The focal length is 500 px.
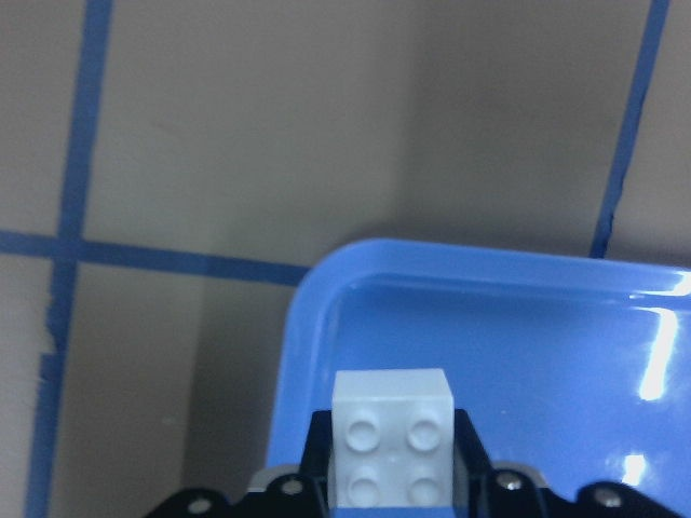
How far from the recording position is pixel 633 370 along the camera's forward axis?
0.262 m

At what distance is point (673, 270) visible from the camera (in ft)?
0.720

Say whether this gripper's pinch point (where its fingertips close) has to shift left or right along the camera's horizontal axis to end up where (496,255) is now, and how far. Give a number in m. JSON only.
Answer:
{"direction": "right", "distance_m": 0.048}

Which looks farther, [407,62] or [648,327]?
[648,327]

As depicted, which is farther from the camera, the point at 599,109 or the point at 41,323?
the point at 599,109

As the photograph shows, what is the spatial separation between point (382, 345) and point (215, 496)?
0.440 feet

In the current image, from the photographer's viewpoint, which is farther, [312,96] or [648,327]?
[648,327]

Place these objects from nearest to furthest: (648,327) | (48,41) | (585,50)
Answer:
1. (48,41)
2. (585,50)
3. (648,327)

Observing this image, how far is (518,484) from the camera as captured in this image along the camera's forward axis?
110mm

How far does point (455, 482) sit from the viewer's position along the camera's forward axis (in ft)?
0.461

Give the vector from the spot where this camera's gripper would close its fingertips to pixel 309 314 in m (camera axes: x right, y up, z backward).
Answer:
(-0.028, 0.037, -0.035)

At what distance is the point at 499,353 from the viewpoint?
246mm

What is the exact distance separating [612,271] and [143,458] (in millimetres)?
222

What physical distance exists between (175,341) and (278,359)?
0.045m

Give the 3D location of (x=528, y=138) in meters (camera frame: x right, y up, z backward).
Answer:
(0.083, 0.057, -0.232)

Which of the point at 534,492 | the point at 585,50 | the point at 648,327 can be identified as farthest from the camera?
the point at 648,327

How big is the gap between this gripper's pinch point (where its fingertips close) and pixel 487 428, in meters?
0.112

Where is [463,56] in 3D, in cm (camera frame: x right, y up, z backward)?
(5.1, 9.0, -22.1)

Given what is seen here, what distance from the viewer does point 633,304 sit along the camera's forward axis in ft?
0.836

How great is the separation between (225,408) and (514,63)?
203 mm

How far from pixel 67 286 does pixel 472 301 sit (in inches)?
7.02

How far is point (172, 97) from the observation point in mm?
202

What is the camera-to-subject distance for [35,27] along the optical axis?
0.623 ft

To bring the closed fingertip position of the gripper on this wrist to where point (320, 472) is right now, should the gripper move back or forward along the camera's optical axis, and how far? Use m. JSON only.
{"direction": "back", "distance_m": 0.039}

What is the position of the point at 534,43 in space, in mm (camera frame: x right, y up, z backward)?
(84, 98, -225)

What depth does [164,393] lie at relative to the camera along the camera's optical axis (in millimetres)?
221

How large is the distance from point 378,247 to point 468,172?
66 millimetres
